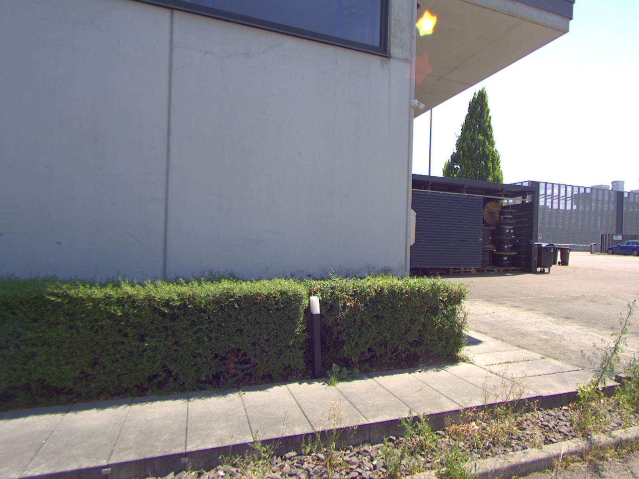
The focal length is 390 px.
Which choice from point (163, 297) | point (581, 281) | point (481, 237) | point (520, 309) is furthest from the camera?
point (481, 237)

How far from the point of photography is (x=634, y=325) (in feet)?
19.4

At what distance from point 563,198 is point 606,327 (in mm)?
56223

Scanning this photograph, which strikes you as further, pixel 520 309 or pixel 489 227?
pixel 489 227

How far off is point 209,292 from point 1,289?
1483 mm

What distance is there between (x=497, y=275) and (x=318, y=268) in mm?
11572

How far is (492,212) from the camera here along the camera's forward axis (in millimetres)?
17501

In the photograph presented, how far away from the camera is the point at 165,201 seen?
441cm

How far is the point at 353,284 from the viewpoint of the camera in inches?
159

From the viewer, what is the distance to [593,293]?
959 centimetres

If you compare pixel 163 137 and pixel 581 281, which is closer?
pixel 163 137

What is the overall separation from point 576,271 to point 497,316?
11810 mm

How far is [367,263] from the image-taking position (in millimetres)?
5154

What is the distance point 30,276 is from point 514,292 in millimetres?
9609

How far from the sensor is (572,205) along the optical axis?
5337 cm

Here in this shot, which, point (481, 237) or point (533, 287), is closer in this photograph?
point (533, 287)

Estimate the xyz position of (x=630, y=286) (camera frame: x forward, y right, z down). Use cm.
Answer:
(1123, 938, 136)

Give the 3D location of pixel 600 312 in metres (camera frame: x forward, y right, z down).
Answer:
(7.05, 5.30, 1.32)

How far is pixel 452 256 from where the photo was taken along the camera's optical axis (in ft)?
49.1

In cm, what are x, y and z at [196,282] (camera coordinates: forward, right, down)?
(377, -114, 38)

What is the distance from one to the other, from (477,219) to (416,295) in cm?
1257

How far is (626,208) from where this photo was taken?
5693 centimetres

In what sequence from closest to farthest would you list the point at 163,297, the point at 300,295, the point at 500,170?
the point at 163,297 → the point at 300,295 → the point at 500,170
